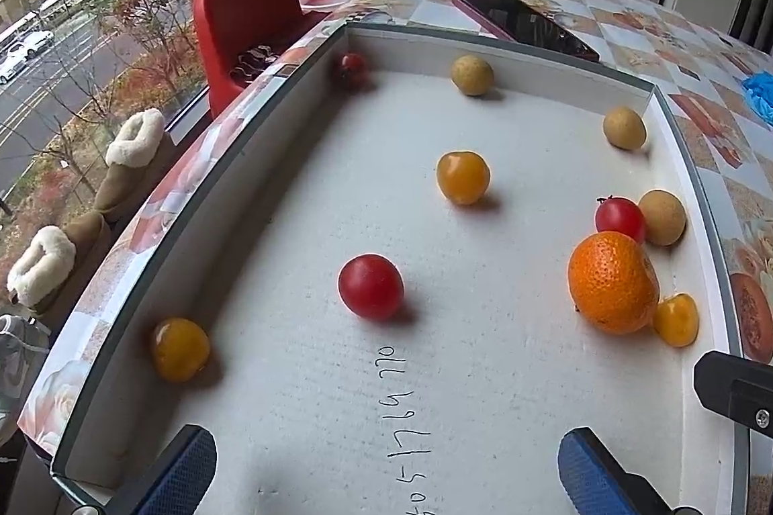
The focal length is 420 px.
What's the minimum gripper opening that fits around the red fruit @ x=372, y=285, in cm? Roughly 2.3 cm.
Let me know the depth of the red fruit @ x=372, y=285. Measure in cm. Approximately 13.8 cm.
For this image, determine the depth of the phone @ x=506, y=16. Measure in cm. I'd estimate 30.4 cm.
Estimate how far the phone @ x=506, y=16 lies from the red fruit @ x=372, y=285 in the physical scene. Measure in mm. 334 mm
